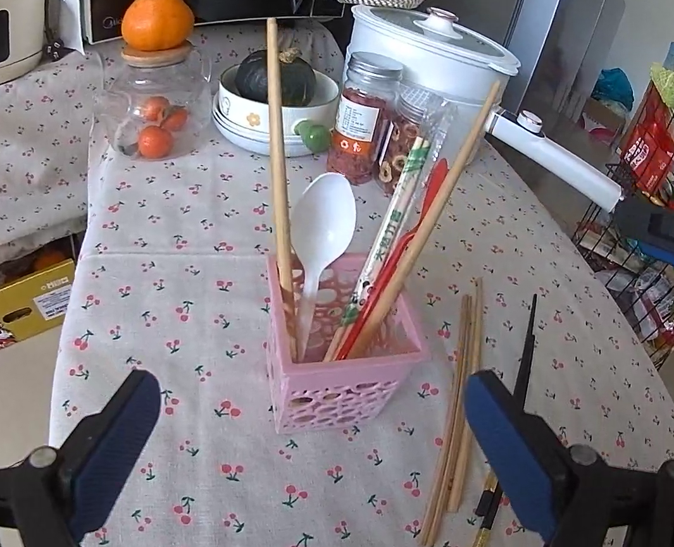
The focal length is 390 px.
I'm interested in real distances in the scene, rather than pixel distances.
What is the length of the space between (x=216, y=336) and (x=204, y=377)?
0.036 m

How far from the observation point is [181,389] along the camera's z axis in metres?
0.248

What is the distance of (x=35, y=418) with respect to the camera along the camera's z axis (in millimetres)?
451

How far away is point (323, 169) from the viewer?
1.504ft

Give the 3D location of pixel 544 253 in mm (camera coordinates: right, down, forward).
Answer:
(264, -24, 445)

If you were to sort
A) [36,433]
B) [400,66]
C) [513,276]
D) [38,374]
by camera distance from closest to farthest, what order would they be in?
1. [400,66]
2. [513,276]
3. [36,433]
4. [38,374]

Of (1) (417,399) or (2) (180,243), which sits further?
(2) (180,243)

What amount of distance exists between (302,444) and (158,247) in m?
0.211

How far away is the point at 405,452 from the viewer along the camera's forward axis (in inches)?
9.93

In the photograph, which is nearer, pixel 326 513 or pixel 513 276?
pixel 326 513

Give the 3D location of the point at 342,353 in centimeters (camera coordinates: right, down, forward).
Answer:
(0.4, 4.9, 23.5)

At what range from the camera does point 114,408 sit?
0.267 ft

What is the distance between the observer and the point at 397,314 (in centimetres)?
21.9

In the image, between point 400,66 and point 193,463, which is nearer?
point 193,463

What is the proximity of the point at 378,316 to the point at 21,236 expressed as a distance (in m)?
0.532

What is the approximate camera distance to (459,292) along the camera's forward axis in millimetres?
371

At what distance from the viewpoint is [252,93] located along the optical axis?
41.0 centimetres

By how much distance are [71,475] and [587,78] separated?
1415mm

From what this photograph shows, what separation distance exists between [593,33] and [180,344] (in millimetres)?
1147

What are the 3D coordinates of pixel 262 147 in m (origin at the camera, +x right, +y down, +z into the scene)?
(-0.085, -0.146, 0.427)

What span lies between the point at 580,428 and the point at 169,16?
1.851 ft

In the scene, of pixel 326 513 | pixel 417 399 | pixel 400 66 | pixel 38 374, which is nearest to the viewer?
pixel 326 513

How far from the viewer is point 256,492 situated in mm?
213
